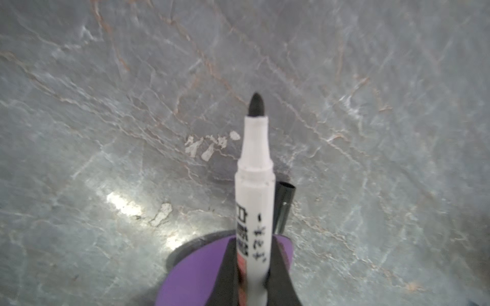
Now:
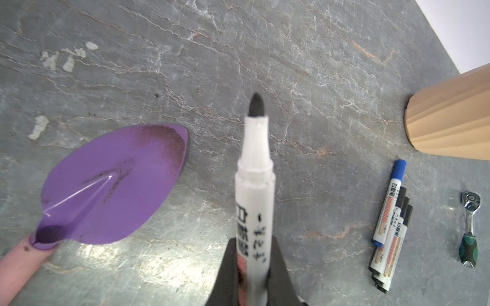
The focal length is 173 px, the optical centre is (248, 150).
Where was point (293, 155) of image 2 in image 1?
[381, 285]
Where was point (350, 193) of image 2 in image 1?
out of view
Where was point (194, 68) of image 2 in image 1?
[321, 174]
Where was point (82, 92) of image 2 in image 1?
[210, 184]
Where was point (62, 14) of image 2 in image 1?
[219, 97]
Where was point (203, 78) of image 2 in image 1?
[326, 186]
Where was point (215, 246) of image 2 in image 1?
out of view
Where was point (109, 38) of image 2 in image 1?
hidden
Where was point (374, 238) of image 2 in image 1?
out of view
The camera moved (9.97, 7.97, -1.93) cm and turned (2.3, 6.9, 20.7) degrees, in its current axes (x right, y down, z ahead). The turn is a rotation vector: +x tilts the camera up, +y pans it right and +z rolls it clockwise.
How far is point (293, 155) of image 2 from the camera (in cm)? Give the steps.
In image 1: (381, 285)
Lens distortion: small, but non-square pixels can throw off triangulation
Estimated depth: about 21.1 cm
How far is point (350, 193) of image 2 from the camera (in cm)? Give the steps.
In image 1: out of view, so can't triangulate
Estimated depth: about 24.9 cm
